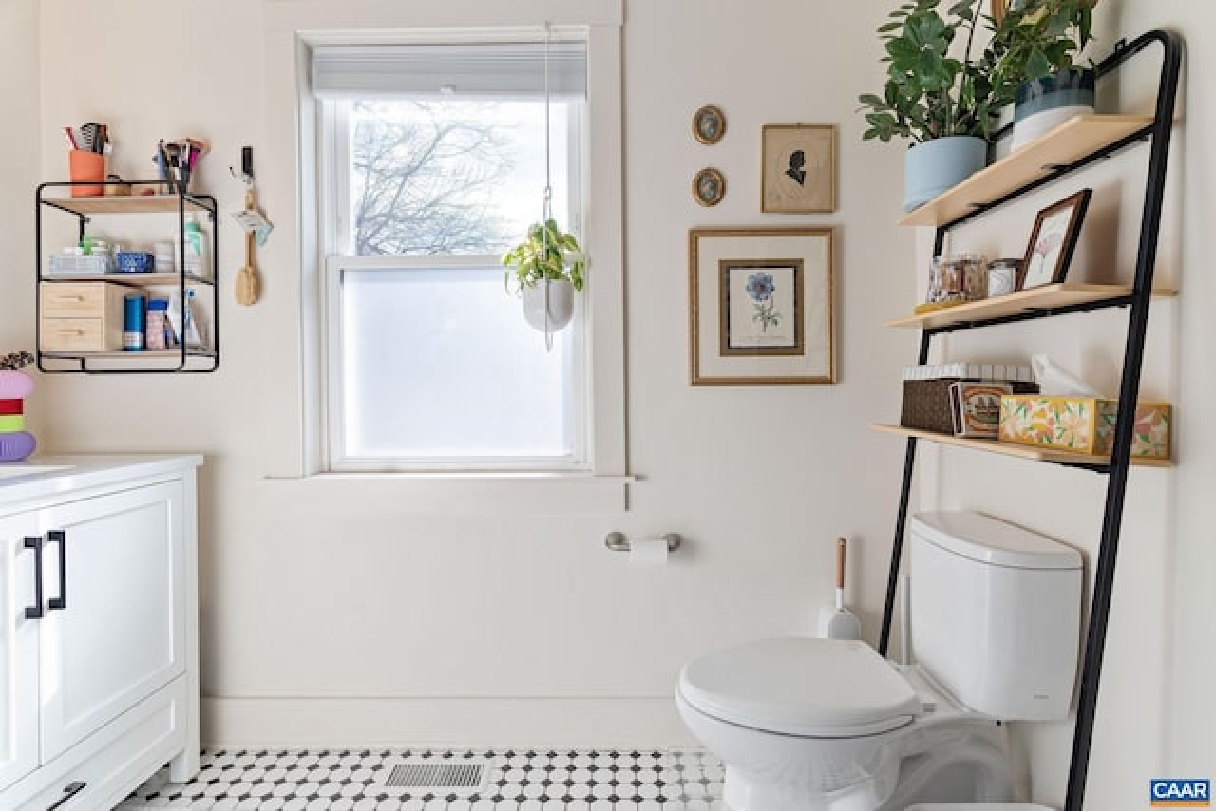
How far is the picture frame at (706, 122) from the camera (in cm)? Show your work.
Endpoints: (708, 104), (708, 146)
Real size ≈ 11.6 cm
Size in pixels = 146 - 104 = 42 px
Focal length ≈ 690 px
Depth = focal length · real size / size in pixels = 690 · 11.6 / 42 = 190.6 cm
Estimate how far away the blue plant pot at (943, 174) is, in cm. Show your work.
Endpoints: (903, 187), (987, 142)
Real size ≈ 20.7 cm
Size in pixels = √((987 - 903)² + (187 - 142)²) = 95 px
Depth = focal length · real size / size in pixels = 690 · 20.7 / 95 = 150.3 cm
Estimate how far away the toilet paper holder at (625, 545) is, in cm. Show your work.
Endpoints: (604, 540), (682, 543)
Real size ≈ 22.1 cm
Size in pixels = √((682 - 604)² + (543 - 540)²) = 78 px
Depth = focal length · real size / size in pixels = 690 · 22.1 / 78 = 195.5 cm
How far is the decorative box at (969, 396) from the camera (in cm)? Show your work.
Endpoints: (902, 387), (1040, 391)
Real size ≈ 29.4 cm
Size in pixels = √((1040 - 902)² + (391 - 387)²) = 138 px
Depth = focal length · real size / size in pixels = 690 · 29.4 / 138 = 147.0 cm
